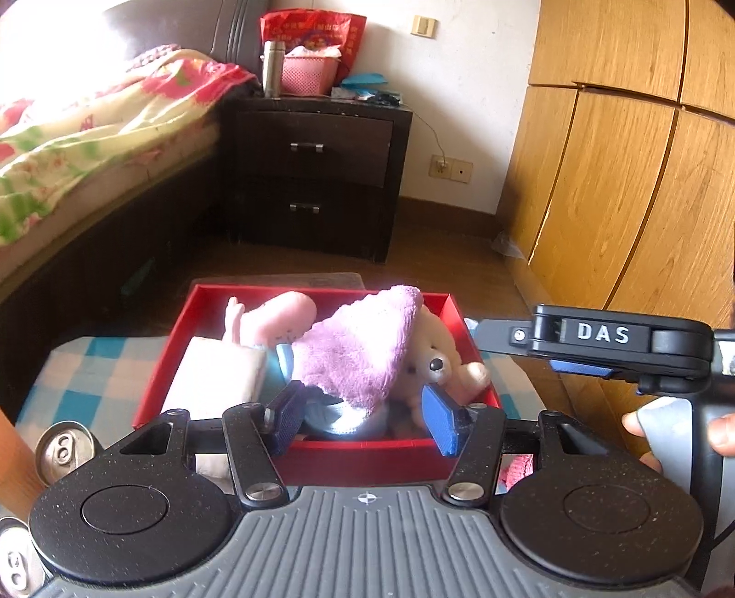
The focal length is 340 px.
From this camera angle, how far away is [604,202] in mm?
615

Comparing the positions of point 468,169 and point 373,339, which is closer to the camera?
point 373,339

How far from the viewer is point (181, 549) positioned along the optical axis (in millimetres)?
40

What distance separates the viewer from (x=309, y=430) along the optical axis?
23.4cm

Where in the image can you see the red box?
[293,452]

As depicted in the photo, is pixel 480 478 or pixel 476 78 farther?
pixel 476 78

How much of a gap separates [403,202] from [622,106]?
3.053ft

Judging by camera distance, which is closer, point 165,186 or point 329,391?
point 329,391

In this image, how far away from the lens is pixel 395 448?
0.221 metres

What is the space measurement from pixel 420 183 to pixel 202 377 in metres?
1.262

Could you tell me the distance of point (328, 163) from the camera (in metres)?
0.893

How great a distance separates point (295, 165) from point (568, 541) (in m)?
0.997

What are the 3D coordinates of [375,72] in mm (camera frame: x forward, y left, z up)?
(1043, -35, 871)

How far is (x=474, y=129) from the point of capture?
3.747 feet

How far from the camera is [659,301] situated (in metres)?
0.438

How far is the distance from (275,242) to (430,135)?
0.711 meters

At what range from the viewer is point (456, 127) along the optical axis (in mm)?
1145

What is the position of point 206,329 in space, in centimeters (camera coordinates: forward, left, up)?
(33.7, 16.9, -2.0)
